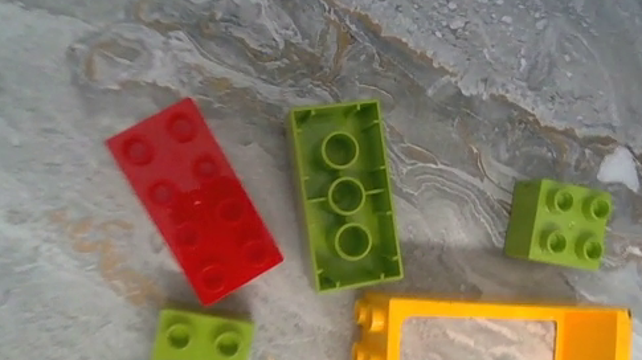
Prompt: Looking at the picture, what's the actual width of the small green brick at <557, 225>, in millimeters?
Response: around 37mm

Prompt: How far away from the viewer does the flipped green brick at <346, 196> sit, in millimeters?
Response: around 185mm

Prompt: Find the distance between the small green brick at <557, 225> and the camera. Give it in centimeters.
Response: around 20.0cm

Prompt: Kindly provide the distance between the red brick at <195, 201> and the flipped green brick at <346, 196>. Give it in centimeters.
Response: around 5.2cm

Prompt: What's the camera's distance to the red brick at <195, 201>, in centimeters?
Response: around 17.2cm

